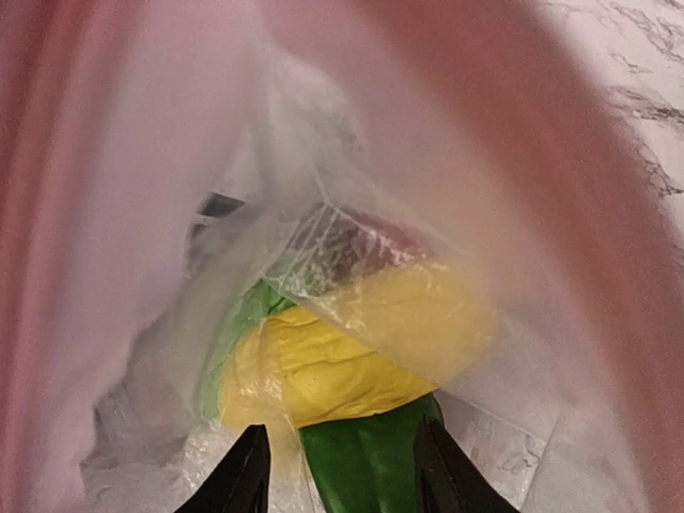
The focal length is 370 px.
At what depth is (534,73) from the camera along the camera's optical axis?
8.41 inches

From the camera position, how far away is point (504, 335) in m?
0.198

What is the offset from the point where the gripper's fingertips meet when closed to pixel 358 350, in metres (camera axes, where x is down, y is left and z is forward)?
(-0.017, -0.006, 0.033)

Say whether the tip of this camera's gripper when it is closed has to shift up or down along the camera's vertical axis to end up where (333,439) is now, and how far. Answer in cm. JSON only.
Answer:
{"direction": "down", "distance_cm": 2.2}

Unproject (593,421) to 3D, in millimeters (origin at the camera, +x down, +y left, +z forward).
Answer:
(97, -150, 160)

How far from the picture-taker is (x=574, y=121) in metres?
0.196

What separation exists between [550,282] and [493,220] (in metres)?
0.053

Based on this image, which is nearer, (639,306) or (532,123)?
(639,306)

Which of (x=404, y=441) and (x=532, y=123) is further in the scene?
(x=532, y=123)

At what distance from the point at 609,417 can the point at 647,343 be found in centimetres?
4.8

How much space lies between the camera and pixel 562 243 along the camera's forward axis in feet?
0.626

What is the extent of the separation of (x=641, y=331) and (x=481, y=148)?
0.156 metres

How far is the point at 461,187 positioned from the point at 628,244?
0.115 meters

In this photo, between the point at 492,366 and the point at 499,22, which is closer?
the point at 492,366

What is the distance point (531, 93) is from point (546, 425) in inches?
8.47

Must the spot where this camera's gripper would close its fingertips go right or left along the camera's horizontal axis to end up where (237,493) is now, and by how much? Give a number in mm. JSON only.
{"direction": "left", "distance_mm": 22}

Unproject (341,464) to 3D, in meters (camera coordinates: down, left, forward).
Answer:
(0.083, -0.003, 0.129)

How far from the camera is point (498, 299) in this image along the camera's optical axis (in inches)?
8.07

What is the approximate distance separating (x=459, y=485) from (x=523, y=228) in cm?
18.2

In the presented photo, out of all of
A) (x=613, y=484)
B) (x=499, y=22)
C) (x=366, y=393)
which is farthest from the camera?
(x=499, y=22)

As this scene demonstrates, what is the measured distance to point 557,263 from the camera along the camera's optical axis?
0.191 metres

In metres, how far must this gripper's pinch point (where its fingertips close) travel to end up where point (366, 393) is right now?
0.030

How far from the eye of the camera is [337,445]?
132mm

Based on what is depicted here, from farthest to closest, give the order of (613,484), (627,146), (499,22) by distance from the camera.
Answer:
(499,22), (627,146), (613,484)

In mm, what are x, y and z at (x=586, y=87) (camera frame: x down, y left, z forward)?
(-115, -173, 194)

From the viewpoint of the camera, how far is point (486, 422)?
0.191 metres

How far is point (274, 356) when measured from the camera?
13.7cm
